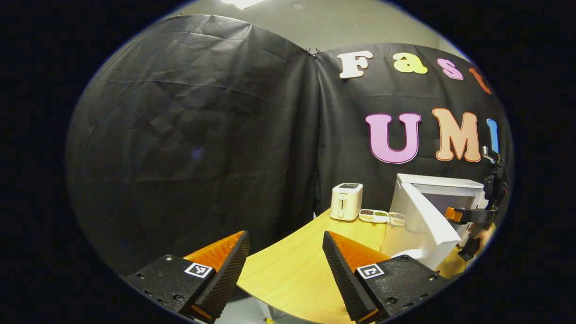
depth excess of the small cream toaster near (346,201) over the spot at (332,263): 43.3 centimetres
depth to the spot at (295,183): 72.0 centimetres
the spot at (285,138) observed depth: 63.6 centimetres
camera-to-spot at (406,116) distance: 54.3 centimetres
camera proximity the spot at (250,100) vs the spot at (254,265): The spot at (254,265)
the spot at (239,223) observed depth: 46.4 centimetres
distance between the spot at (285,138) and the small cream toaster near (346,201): 38.1 centimetres
